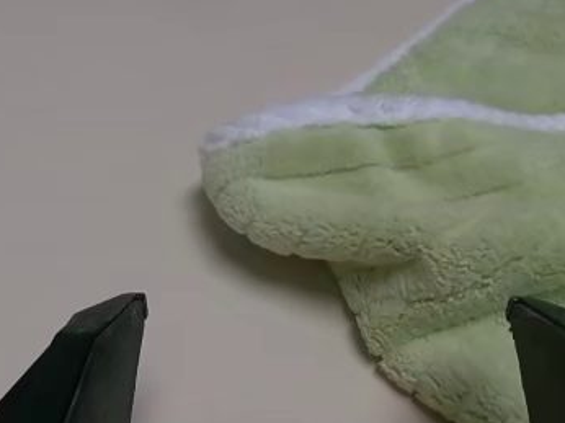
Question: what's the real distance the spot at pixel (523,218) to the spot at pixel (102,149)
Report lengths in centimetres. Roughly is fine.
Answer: Roughly 14 cm.

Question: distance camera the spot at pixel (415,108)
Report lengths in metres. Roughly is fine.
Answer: I'd estimate 0.19 m.

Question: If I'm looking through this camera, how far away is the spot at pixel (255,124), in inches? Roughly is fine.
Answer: It's about 7 in away.

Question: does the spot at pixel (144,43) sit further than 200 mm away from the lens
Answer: yes

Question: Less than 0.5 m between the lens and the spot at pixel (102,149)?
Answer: yes

